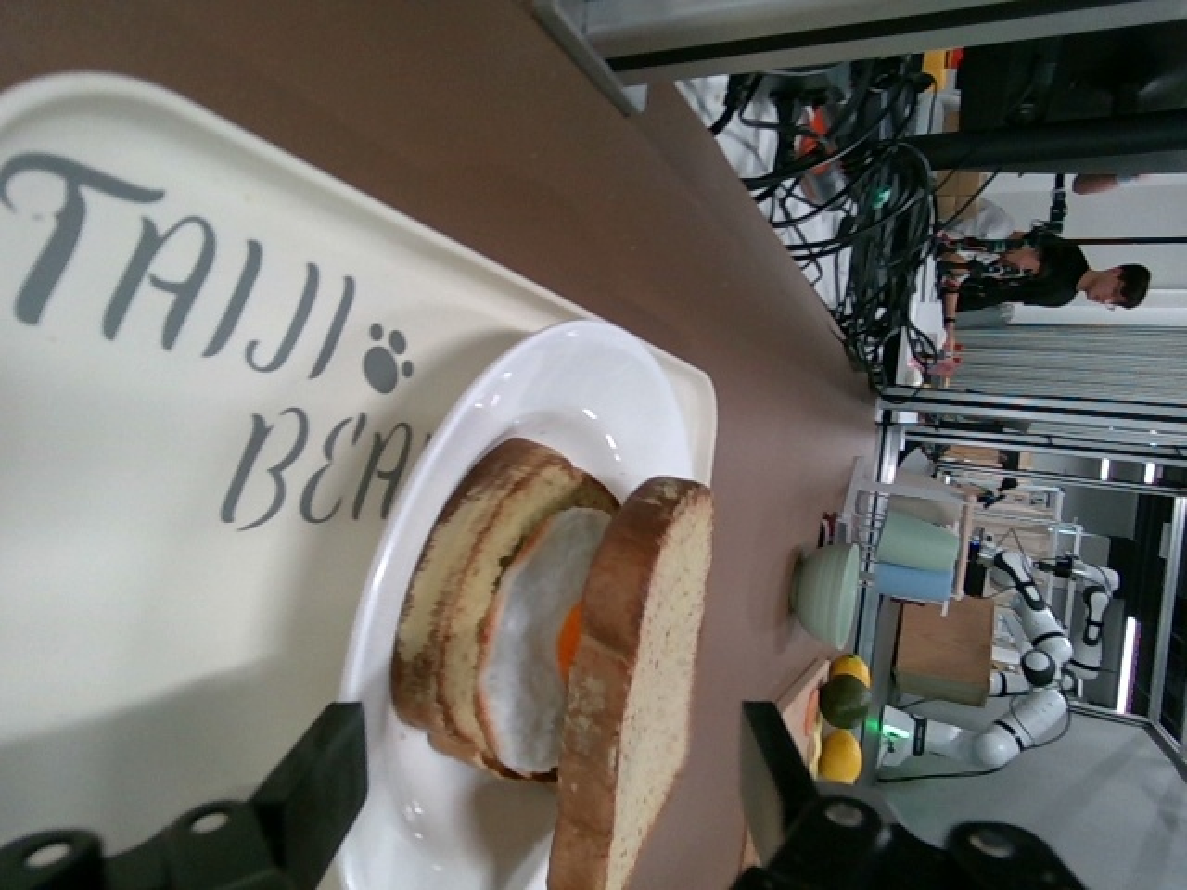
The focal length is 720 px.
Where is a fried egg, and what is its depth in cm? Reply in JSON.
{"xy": [533, 620], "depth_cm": 23.0}
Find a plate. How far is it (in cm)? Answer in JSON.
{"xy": [583, 390], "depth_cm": 28.2}
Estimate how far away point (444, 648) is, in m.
0.21
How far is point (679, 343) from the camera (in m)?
0.41
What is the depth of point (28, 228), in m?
0.12
